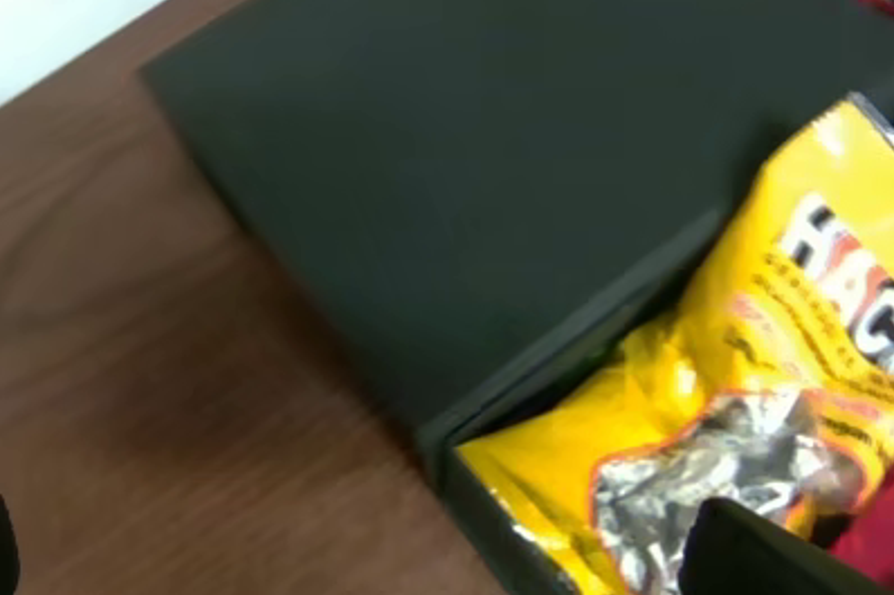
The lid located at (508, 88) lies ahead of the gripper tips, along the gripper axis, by 17 centimeters.
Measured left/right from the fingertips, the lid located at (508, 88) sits 6 centimeters right.
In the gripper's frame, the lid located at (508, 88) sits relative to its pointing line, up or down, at 2 centimeters up.
